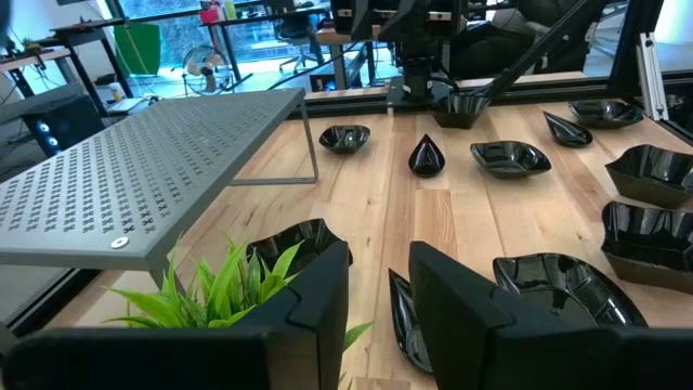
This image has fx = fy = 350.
Input: What's the camera depth reading for the teardrop plate at pixel column 403, row 319?
Output: 28.1 cm
Input: From where this photo was taken, how far away is pixel column 315, row 137?
Output: 66.2 cm
Input: For this image, determine the depth of the wavy-rimmed plate at pixel column 315, row 232.
Output: 34.8 cm
